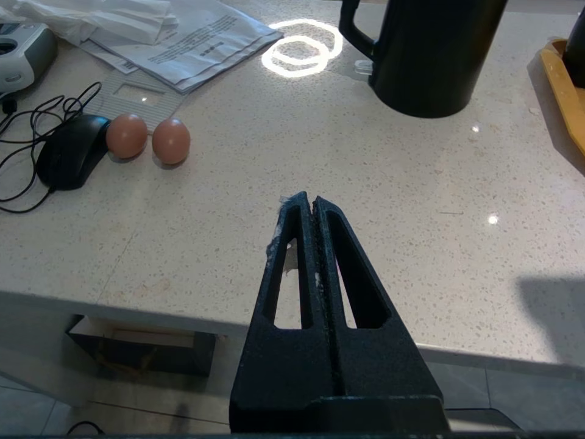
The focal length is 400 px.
Say which is nearer to the lens: the spot at <179, 35> or the spot at <484, 351>.
the spot at <484, 351>

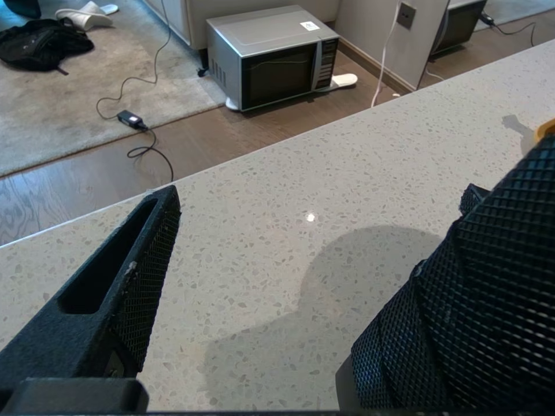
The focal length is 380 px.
Say which is nearer to the lens: the spot at <322, 169> or the spot at <483, 32>.
the spot at <322, 169>

